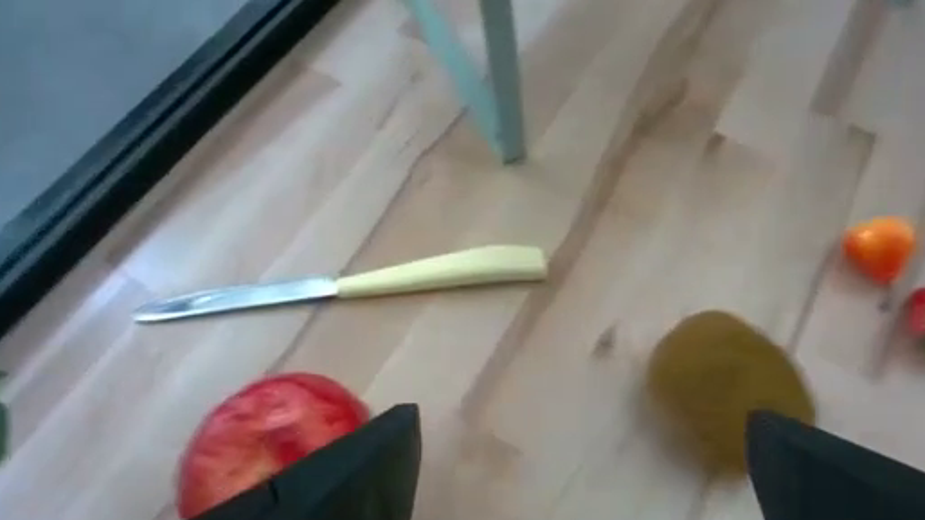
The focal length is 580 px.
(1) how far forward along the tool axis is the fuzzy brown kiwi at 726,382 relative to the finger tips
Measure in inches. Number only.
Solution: 4.5
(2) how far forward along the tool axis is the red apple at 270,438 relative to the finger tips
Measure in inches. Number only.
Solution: 3.3
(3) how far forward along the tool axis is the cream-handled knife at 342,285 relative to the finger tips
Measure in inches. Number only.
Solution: 7.7
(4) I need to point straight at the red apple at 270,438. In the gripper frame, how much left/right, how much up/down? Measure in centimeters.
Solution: left by 10.4 / down by 5.2
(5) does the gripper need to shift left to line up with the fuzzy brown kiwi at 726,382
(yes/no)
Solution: no
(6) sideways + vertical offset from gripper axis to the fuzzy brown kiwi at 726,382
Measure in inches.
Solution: right by 2.6 / down by 1.7
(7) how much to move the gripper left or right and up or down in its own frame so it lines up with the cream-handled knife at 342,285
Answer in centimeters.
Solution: left by 10.9 / down by 2.6
